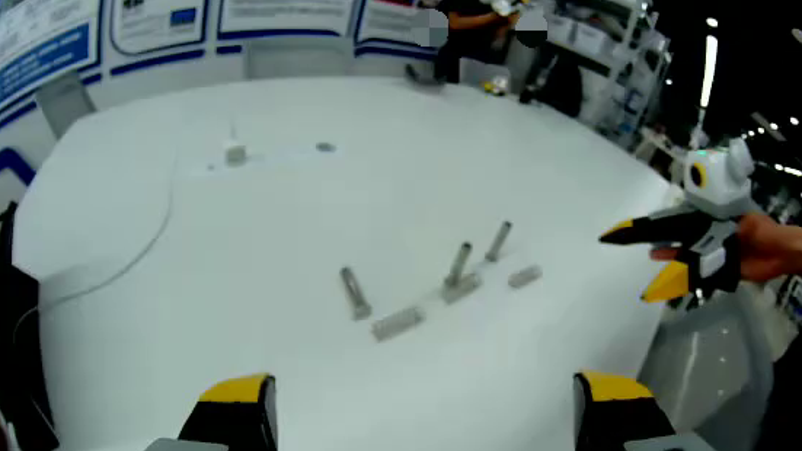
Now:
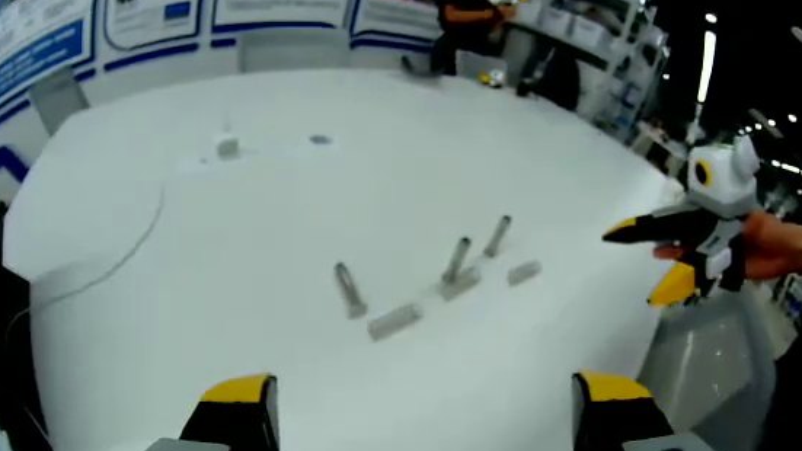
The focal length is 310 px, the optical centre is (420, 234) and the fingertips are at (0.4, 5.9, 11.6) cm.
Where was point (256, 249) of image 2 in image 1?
[263, 253]
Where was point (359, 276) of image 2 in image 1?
[363, 279]
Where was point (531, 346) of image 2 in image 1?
[532, 348]
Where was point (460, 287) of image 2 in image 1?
[462, 290]
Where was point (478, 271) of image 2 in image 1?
[479, 275]
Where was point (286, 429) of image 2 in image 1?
[284, 430]
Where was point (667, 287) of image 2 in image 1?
[661, 285]
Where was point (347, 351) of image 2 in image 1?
[349, 352]
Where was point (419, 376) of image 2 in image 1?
[422, 375]
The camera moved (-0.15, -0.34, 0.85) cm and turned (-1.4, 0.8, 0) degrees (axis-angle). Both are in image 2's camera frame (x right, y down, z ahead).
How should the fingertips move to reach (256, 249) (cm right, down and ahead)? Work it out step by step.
In image 1: (263, 253)
Lens distortion: too large to triangulate
Depth by eye ≈ 29.7 cm
Right of the camera ≈ -17.4 cm
Down from the camera ≈ 1.6 cm
From the fingertips = (right, down, depth) − fingertips = (-17.4, 1.6, 29.7) − (0.4, 5.9, 11.6) = (-17.8, -4.3, 18.1) cm
Between the fingers? no
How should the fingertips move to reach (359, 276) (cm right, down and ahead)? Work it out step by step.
In image 1: (363, 279)
Lens distortion: small
Without the rotation = (363, 279) rotated by (1.4, -0.8, 0) degrees = (359, 271)
Shift in y = 271 − 276 = -5 px, too small to triangulate
Depth by eye ≈ 30.8 cm
Right of the camera ≈ -6.2 cm
Down from the camera ≈ 4.3 cm
From the fingertips = (right, down, depth) − fingertips = (-6.2, 4.3, 30.8) − (0.4, 5.9, 11.6) = (-6.6, -1.6, 19.2) cm
Between the fingers? no
